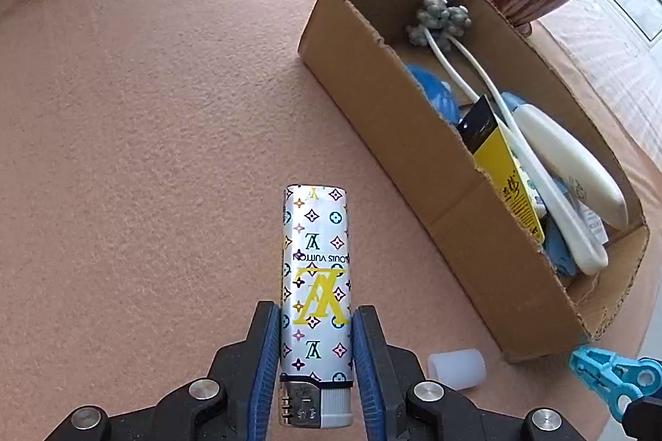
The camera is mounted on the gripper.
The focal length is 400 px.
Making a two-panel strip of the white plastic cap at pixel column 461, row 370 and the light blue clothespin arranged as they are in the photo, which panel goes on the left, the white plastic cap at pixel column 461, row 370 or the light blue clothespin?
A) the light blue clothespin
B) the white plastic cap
B) the white plastic cap
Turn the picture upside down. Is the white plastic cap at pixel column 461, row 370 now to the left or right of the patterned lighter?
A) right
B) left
B) left
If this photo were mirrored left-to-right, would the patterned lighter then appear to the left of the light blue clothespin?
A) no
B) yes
A) no
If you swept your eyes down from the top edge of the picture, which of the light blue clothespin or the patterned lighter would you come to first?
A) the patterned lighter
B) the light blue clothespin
A) the patterned lighter
